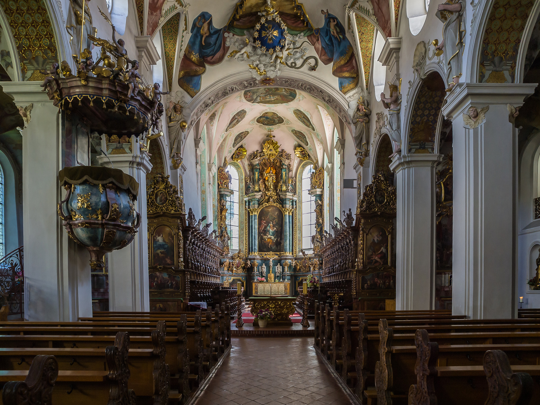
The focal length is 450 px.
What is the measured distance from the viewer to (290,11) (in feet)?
45.1

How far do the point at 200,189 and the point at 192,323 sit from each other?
13.3 m

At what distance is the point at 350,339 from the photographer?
18.7 ft

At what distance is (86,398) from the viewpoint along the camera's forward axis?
9.68 ft

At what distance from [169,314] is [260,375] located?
1.64 meters

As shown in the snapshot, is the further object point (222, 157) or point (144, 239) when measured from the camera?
point (222, 157)

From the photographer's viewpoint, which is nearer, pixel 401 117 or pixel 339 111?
pixel 401 117

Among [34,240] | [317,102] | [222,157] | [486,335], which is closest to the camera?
[486,335]

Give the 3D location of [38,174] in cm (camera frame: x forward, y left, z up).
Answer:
(578, 296, 36)

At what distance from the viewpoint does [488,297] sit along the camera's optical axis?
6012 mm

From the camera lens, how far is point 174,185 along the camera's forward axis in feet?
42.2

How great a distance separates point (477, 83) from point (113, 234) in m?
5.23

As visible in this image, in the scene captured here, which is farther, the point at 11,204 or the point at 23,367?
the point at 11,204

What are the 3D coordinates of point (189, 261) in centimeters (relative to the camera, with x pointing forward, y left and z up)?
(1377, 245, -180)

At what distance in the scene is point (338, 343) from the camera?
662cm

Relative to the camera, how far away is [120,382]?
293 cm

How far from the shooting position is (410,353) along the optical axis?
381cm

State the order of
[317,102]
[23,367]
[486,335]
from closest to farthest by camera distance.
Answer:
[23,367]
[486,335]
[317,102]

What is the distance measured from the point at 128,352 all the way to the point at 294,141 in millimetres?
22191

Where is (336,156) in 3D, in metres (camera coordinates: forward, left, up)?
(19.86, -2.92, 2.02)

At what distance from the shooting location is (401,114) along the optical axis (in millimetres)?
9969

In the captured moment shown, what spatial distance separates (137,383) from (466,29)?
625 cm

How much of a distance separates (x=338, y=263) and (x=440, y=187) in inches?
205
